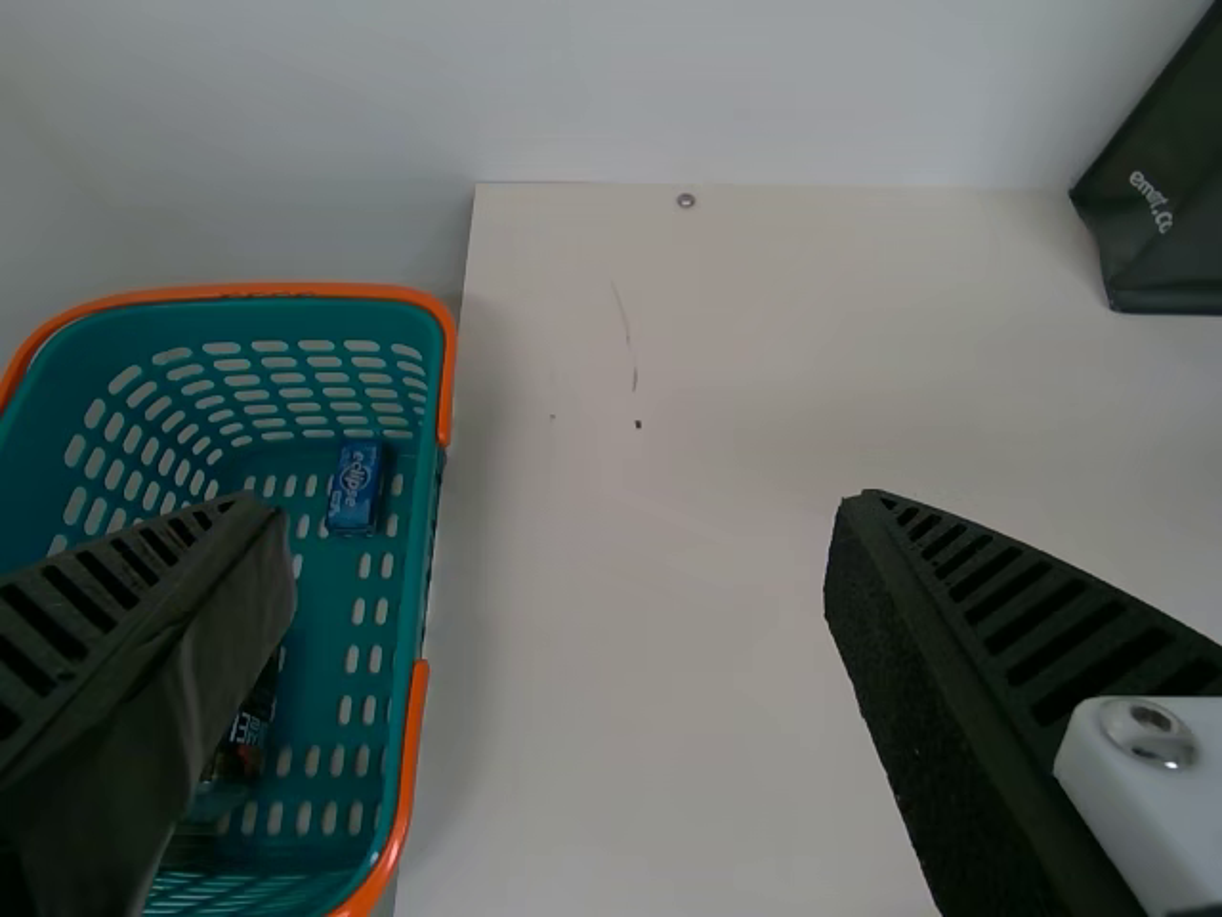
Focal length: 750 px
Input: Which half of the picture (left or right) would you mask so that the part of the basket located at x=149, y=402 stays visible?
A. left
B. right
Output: B.
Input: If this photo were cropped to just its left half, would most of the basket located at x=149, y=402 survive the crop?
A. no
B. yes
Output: B.
